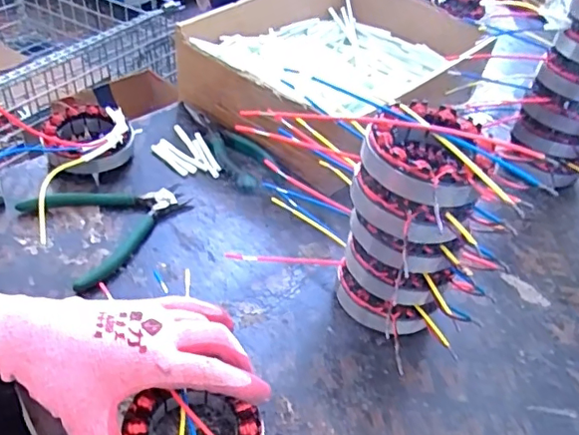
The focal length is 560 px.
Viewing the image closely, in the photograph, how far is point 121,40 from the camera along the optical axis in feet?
4.12

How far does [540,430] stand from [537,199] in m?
0.29

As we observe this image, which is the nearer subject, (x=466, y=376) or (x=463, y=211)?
(x=463, y=211)

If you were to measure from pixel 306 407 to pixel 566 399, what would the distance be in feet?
0.67

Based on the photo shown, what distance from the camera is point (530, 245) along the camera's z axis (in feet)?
1.84

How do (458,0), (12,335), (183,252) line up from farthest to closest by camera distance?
(458,0), (183,252), (12,335)

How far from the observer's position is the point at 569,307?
50.2 cm

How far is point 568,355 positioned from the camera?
18.09 inches

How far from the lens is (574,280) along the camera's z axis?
0.53 m

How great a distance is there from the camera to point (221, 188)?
0.56 meters

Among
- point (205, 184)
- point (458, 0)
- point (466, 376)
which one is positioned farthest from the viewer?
point (458, 0)

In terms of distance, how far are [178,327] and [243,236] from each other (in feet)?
0.60

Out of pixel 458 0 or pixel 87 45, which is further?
pixel 87 45

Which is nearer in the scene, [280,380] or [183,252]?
[280,380]

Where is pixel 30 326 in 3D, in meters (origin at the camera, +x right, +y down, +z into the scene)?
(-0.145, 0.061, 0.303)

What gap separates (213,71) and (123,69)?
792 mm

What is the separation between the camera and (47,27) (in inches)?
66.17

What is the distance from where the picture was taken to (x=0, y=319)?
0.30 meters

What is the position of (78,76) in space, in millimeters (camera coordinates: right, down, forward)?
(-444, -292, 1178)

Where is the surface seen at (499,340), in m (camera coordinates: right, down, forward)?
(0.172, 0.102, 0.457)

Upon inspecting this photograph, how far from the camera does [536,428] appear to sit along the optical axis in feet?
1.32

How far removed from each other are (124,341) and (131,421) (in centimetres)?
5.8

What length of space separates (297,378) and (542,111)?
1.278 feet
